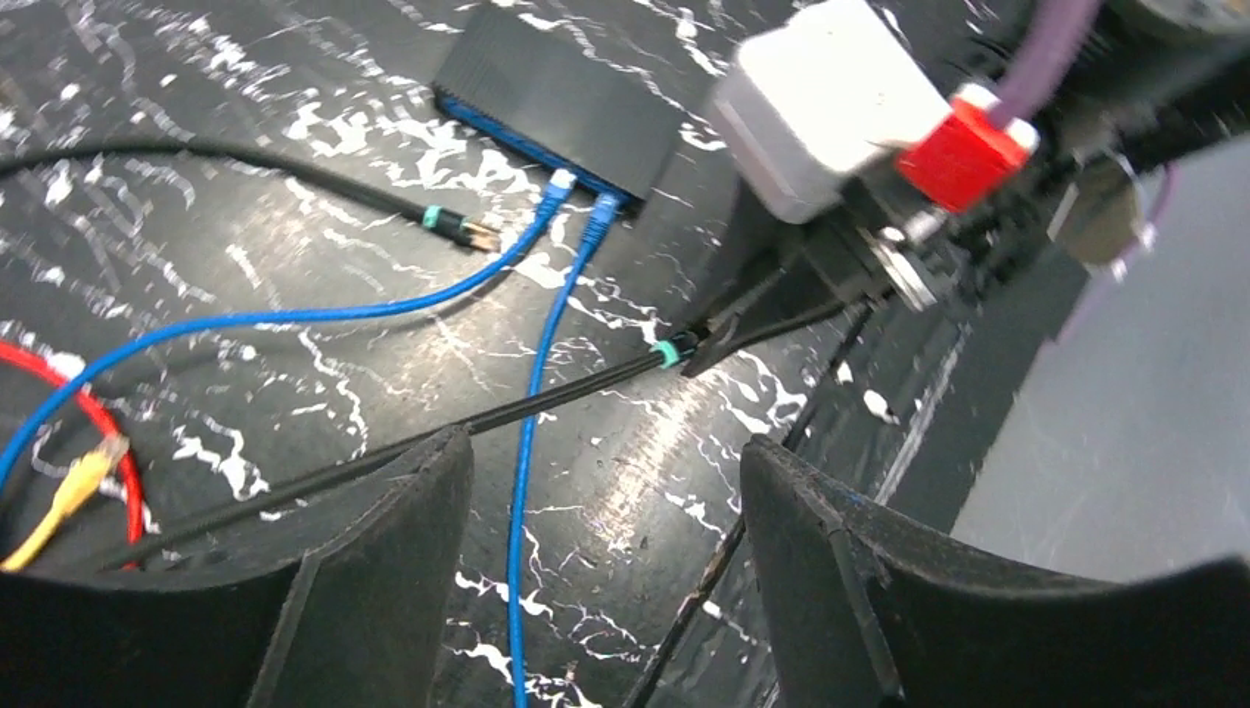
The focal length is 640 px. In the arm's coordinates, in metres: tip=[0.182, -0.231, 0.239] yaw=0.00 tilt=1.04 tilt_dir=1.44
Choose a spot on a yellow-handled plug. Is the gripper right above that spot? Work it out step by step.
Yellow-handled plug: pixel (93, 465)
Spot straight below the gripper: (528, 446)
Error right in the image ≈ -0.212 m
Error up in the image ≈ -0.010 m
Image right, in the arm's axes = (cos(yaw), sin(yaw)) = (cos(0.00), sin(0.00)) = (1.000, 0.000)
Image up, in the arm's axes = (-sin(yaw), cos(yaw)) = (0.000, 1.000)
Move = error right * image right + error up * image up = -0.212 * (1.000, 0.000) + (-0.010) * (0.000, 1.000) = (-0.212, -0.010) m
Goal = tip + move = (0.182, -0.231) + (-0.212, -0.010) = (-0.030, -0.241) m
Length of the move = sqrt((-0.212)^2 + (-0.010)^2) = 0.212 m
Lined up (within 0.02 m)? 0.212 >= 0.02, so no
